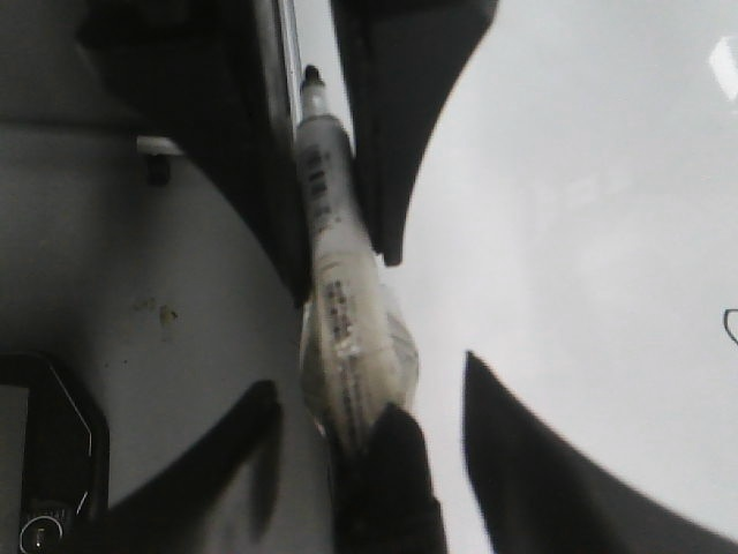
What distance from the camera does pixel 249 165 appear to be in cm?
10.9

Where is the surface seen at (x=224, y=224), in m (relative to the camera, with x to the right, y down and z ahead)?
(-0.282, -0.078, 1.134)

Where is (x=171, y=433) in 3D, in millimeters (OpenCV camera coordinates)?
(-325, 284, 957)

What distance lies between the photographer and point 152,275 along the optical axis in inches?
41.63

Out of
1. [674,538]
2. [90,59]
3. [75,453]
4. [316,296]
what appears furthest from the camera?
[75,453]

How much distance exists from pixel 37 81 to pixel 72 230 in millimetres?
335

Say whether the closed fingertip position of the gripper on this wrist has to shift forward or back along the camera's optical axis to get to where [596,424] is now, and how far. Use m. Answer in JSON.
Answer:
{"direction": "forward", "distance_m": 0.184}

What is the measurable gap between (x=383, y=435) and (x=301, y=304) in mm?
43

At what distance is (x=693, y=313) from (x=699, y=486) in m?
0.082

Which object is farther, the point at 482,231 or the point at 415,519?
the point at 482,231

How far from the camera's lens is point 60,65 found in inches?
45.95

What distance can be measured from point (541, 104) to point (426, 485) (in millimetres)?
307

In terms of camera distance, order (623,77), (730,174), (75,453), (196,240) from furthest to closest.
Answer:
(196,240) > (75,453) > (623,77) > (730,174)

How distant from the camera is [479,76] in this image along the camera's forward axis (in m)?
0.389

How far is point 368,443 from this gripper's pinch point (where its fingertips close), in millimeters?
8

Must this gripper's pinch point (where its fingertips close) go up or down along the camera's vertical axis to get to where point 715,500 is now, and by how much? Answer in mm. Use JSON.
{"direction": "down", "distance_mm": 77}

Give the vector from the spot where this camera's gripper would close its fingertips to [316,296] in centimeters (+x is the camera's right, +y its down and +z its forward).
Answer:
(-1.4, -2.5, 1.2)

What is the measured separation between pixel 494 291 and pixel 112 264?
0.881 m

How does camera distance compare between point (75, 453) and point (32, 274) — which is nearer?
point (75, 453)

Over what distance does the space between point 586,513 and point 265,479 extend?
0.133 feet

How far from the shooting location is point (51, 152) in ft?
3.605

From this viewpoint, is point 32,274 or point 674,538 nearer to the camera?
point 674,538

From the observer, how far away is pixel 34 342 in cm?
95.3

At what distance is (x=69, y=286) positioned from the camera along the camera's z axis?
100.8 centimetres

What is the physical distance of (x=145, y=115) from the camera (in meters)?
0.098

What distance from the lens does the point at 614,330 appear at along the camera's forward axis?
307 mm

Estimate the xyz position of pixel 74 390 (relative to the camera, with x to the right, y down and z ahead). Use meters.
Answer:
(-0.448, 0.195, 0.882)
